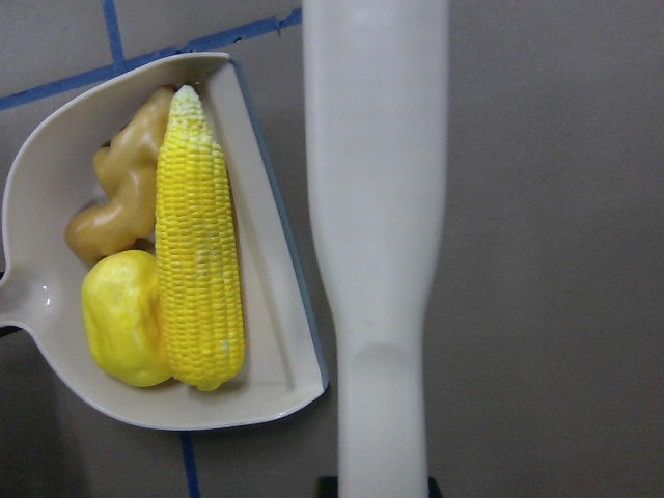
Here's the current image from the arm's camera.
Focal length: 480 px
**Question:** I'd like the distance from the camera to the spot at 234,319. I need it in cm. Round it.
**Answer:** Approx. 32 cm.

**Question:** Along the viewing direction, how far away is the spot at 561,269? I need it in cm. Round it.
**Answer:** Approx. 30 cm.

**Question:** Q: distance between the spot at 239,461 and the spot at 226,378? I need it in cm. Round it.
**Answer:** Approx. 10 cm.

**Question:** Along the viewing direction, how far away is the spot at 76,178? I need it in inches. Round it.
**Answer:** Approx. 13 in.

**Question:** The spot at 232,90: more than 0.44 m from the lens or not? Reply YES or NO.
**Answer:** NO.

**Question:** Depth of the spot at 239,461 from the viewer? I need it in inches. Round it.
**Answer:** Approx. 15 in.

